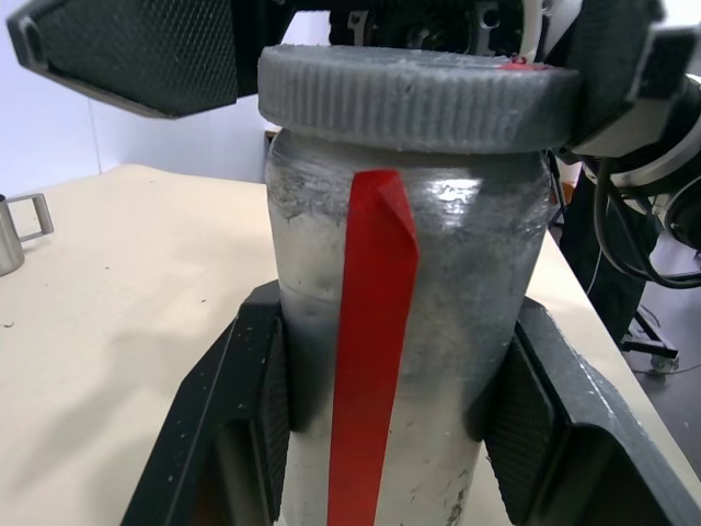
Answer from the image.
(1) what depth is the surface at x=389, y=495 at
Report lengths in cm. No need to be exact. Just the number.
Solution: 8
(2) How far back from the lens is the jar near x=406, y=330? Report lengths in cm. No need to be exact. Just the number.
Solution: 6
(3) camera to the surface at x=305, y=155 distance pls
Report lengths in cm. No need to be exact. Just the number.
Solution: 6
